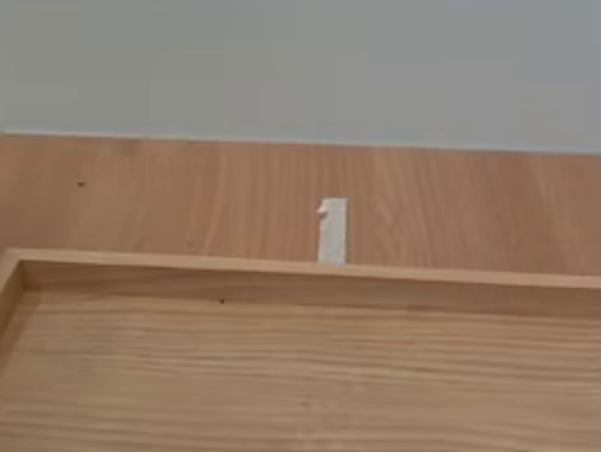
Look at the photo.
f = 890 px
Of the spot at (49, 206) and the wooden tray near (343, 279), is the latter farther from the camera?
no
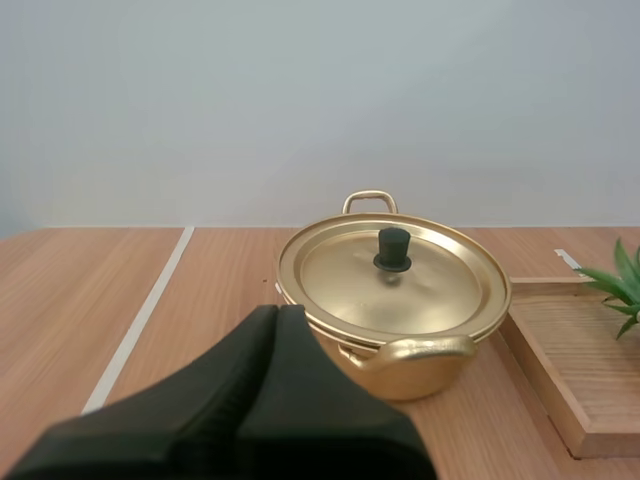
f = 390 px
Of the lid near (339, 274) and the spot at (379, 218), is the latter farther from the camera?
yes
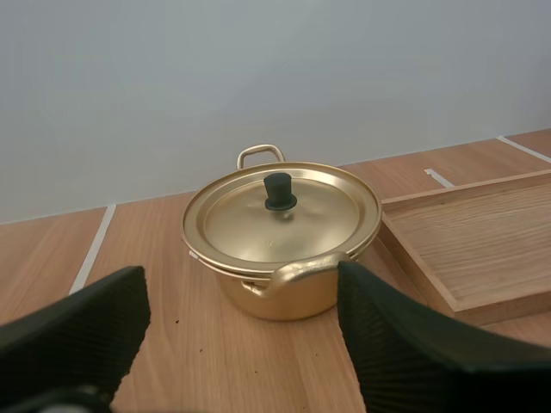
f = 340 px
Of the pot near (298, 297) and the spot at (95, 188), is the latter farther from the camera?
yes
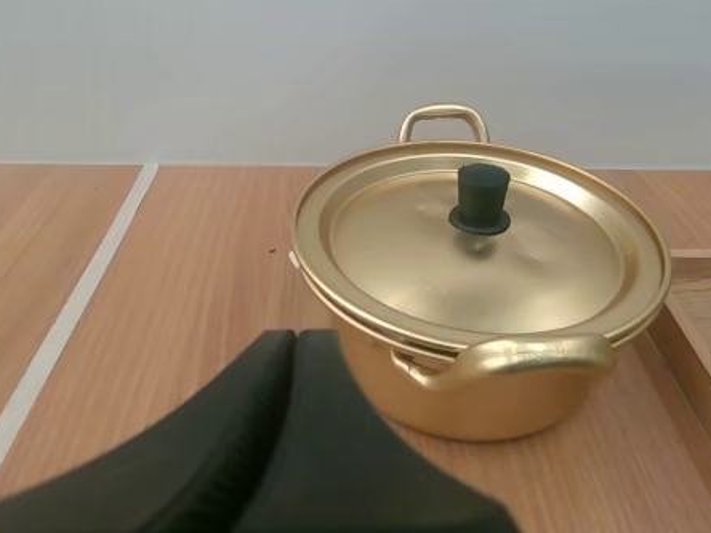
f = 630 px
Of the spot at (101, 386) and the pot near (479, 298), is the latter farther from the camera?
no
